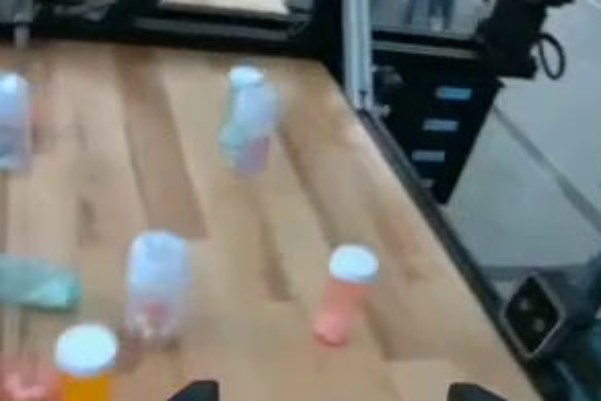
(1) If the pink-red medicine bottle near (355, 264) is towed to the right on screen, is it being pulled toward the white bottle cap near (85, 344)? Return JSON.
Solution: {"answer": "no"}
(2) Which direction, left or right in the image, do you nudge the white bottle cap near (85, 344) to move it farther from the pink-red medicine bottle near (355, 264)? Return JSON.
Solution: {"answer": "left"}
